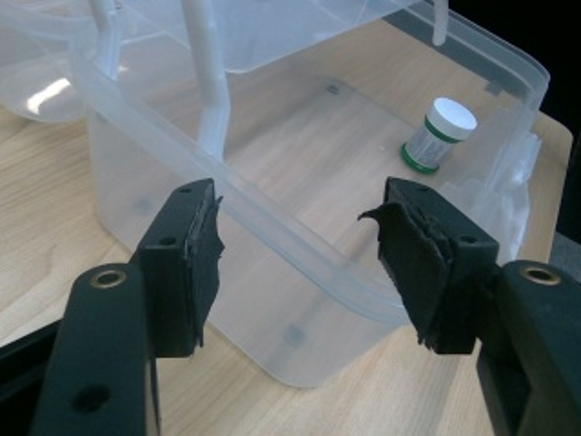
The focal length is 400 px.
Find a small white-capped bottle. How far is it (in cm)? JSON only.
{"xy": [449, 124], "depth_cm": 31.9}
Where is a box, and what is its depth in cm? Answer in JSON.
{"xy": [329, 102], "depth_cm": 39.1}
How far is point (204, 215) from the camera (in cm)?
9.6
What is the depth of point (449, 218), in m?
0.087
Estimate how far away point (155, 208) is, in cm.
18.6
